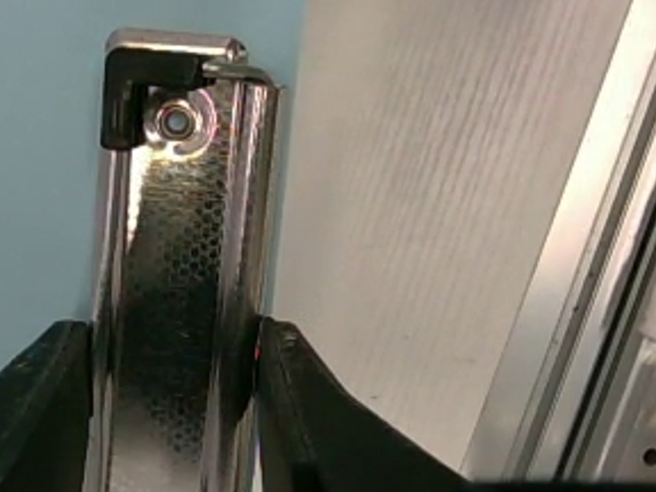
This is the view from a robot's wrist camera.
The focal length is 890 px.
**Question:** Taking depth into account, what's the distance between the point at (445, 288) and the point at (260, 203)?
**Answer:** Roughly 0.201m in a straight line.

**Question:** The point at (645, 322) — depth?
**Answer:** Depth: 0.337m.

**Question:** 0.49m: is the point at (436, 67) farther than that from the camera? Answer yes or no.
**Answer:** No.

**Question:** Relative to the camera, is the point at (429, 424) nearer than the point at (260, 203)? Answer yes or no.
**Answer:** No.

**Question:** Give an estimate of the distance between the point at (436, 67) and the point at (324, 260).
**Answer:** Somewhere around 0.081m.

